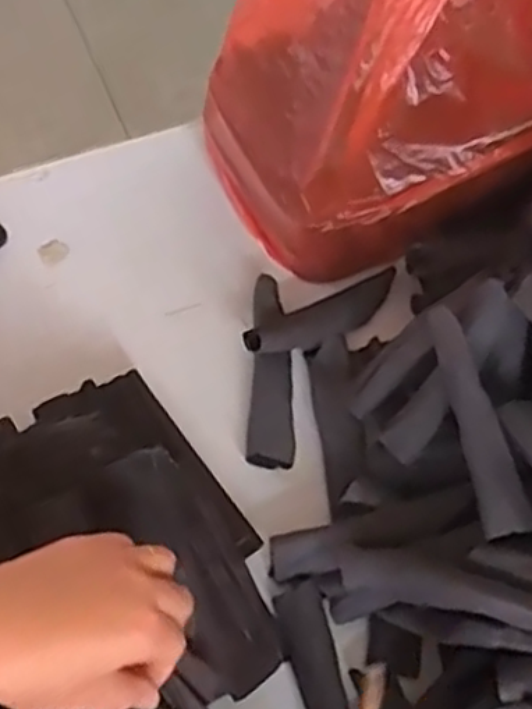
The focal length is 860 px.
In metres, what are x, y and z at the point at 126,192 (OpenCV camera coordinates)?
(-0.124, -0.144, 0.758)

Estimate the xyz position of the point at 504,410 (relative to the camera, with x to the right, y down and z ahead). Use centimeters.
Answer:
(15.6, 3.6, 56.3)

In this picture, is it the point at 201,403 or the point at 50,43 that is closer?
the point at 201,403

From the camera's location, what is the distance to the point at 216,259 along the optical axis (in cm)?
71.6

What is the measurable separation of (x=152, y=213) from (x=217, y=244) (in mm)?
71

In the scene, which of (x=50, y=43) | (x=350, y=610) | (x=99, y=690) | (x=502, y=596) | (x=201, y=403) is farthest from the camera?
(x=50, y=43)

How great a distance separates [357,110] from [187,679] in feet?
1.220

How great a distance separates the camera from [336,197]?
2.012 feet

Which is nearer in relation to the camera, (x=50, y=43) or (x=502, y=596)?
(x=502, y=596)

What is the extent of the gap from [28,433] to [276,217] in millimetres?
242

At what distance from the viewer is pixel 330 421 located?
65.6cm

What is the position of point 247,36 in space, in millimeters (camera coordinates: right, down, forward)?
(-15, -246, 652)

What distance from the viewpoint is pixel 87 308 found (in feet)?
2.267

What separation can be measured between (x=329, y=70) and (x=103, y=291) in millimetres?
255

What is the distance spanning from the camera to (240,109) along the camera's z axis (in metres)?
0.667

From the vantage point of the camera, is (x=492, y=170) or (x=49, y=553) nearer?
(x=49, y=553)

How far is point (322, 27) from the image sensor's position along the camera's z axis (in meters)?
0.596

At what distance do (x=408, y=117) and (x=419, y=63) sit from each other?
0.134ft

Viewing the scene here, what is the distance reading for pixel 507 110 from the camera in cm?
63.9

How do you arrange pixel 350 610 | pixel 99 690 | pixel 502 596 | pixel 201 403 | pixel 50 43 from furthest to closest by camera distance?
pixel 50 43 → pixel 201 403 → pixel 350 610 → pixel 502 596 → pixel 99 690

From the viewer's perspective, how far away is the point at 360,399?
0.637m

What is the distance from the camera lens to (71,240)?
0.728m

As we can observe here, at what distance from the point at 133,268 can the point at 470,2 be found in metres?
0.341
